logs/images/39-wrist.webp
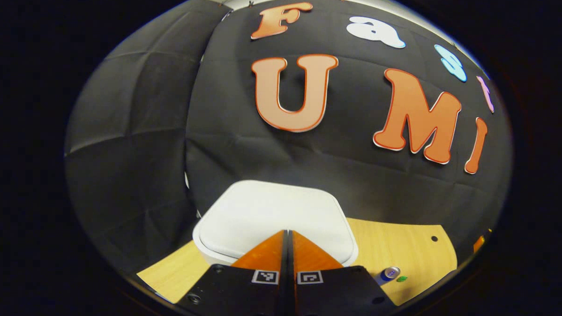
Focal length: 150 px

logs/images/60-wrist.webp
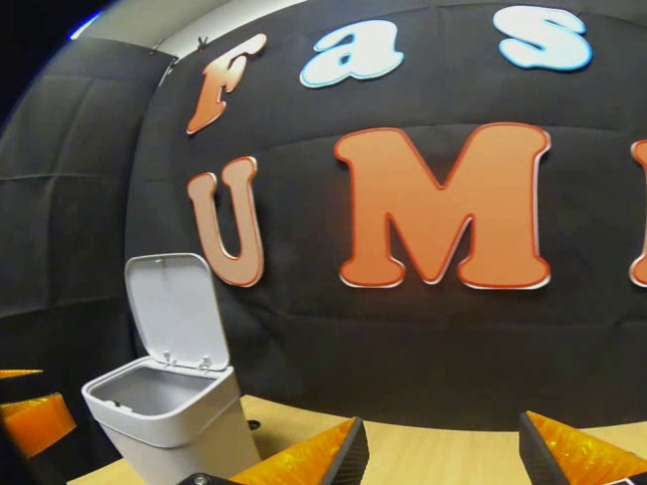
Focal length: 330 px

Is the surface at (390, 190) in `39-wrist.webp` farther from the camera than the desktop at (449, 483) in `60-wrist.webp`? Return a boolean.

true

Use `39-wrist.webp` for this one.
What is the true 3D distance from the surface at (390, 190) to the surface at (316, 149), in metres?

0.363 m

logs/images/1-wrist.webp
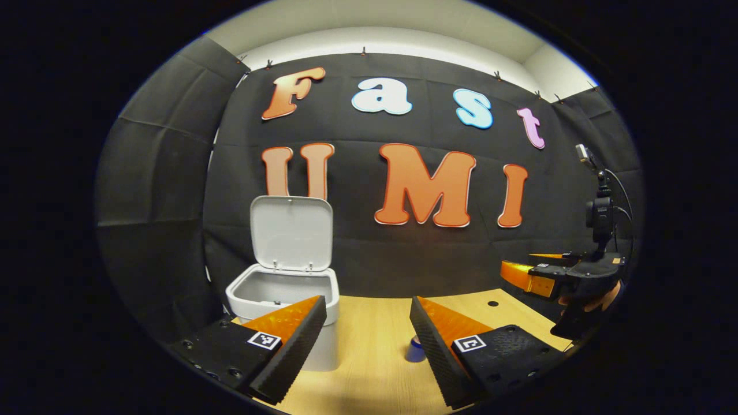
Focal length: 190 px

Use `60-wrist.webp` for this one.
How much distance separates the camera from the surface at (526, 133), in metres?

0.407 m

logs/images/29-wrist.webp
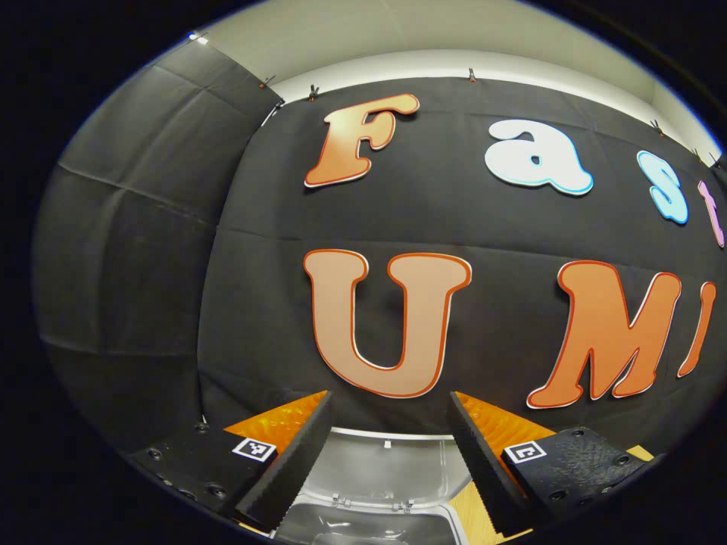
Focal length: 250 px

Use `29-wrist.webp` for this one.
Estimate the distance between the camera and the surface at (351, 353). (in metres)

0.486 m

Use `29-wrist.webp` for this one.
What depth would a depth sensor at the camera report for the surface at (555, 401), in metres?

0.296 m

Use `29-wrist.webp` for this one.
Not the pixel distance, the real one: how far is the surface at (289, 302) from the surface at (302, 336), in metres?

0.094 m

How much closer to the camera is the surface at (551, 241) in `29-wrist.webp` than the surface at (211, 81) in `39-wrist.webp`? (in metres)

0.274 m

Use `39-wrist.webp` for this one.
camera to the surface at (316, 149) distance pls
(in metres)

0.559 m

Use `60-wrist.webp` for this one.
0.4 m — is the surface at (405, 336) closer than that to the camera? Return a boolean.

false

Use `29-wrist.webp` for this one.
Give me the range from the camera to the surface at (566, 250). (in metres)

0.326 m

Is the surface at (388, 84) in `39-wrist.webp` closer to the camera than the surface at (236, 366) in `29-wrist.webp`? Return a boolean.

true

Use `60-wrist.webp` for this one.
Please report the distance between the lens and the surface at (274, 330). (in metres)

0.705 m

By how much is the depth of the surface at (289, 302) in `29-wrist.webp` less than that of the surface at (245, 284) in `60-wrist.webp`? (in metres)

0.178 m

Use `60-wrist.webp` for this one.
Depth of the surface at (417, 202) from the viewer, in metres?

0.506 m

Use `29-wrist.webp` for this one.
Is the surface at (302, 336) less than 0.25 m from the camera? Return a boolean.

false

